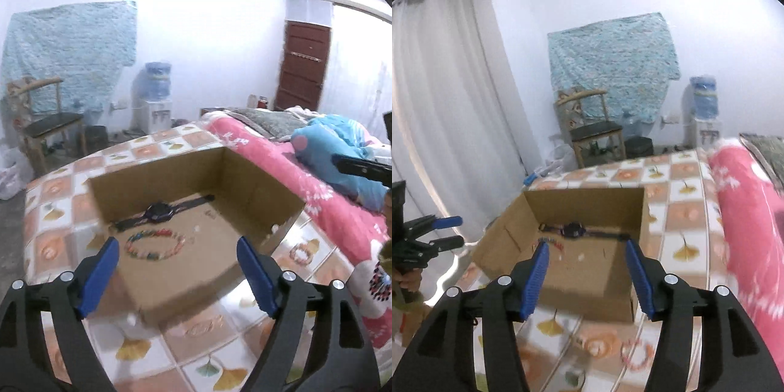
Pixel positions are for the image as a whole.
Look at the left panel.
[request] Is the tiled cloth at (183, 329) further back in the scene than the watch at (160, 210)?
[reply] Nope.
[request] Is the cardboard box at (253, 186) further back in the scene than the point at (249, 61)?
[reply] Nope.
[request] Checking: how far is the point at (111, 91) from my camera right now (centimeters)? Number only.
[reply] 143.5
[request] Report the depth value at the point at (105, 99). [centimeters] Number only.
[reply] 145.0
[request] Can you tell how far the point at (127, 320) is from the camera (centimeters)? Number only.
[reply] 20.6
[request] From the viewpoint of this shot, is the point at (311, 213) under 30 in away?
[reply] Yep.
